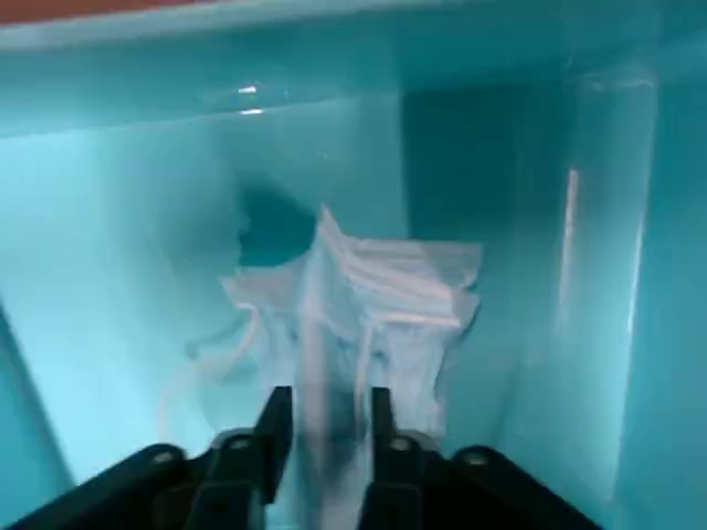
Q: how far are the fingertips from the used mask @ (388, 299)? That's about 4.9 cm.
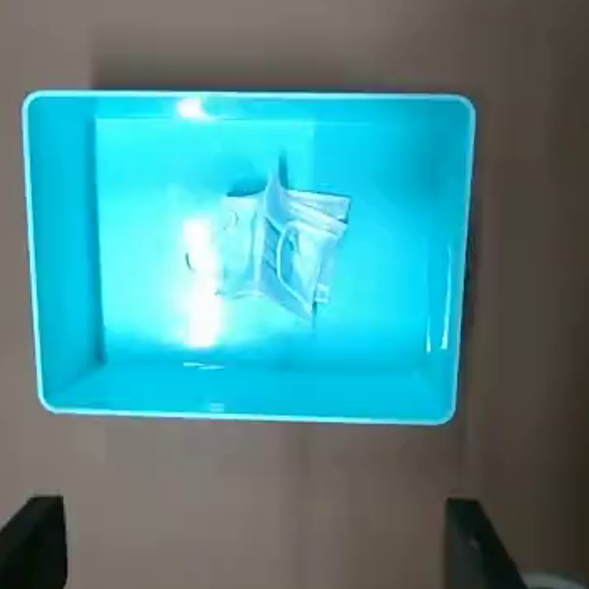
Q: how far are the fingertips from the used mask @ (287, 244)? That's about 42.2 cm.
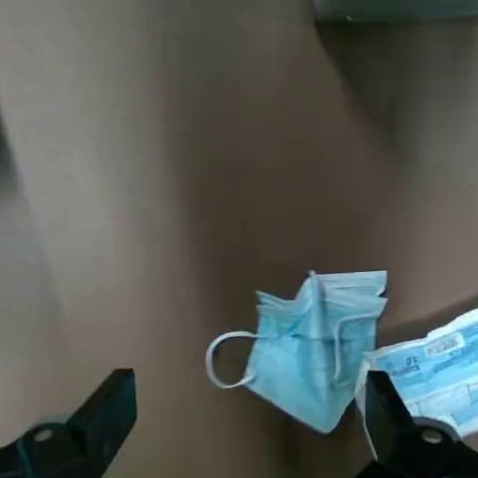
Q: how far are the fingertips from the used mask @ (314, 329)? That's about 13.8 cm.
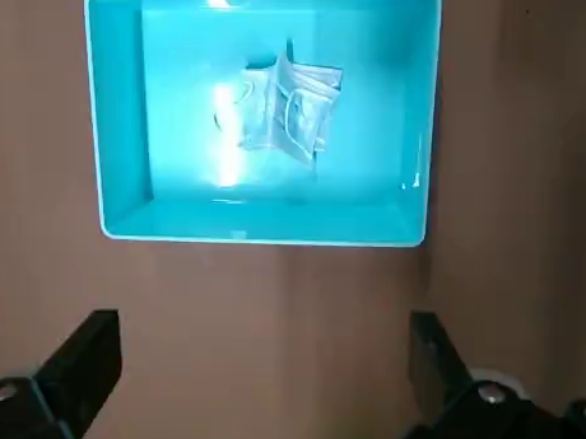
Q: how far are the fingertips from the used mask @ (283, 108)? That's about 41.3 cm.
